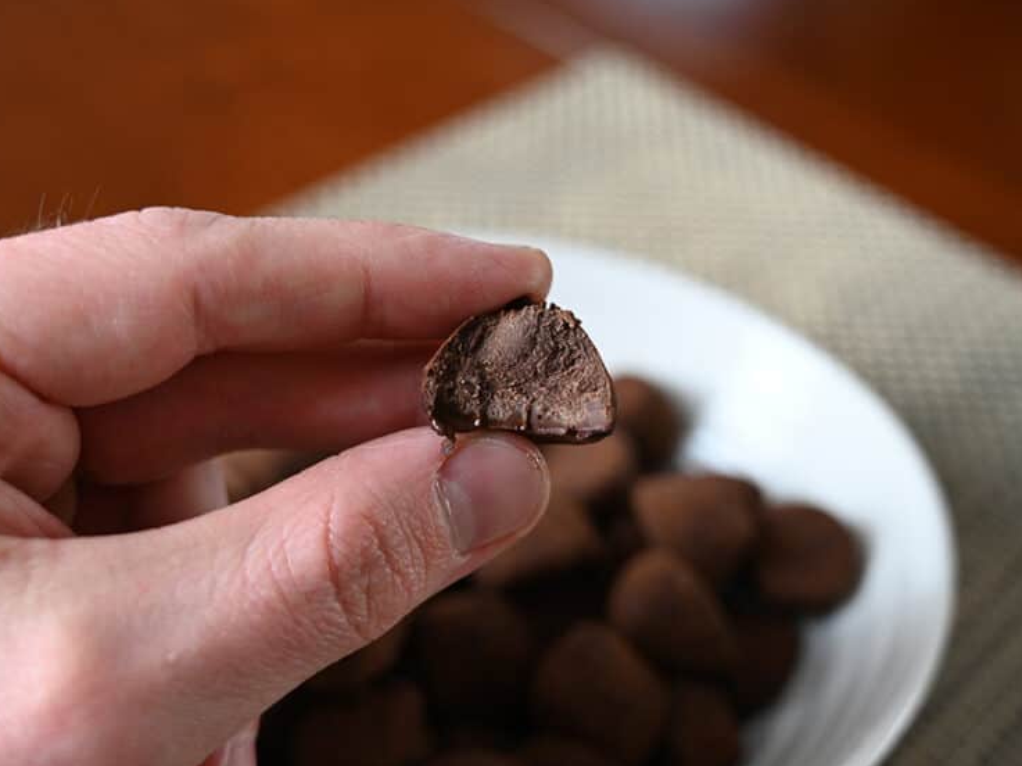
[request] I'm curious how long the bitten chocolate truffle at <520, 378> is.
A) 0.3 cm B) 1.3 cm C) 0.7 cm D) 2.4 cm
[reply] D) 2.4 cm
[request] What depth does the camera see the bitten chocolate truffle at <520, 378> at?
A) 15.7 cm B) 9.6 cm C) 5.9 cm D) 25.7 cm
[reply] D) 25.7 cm
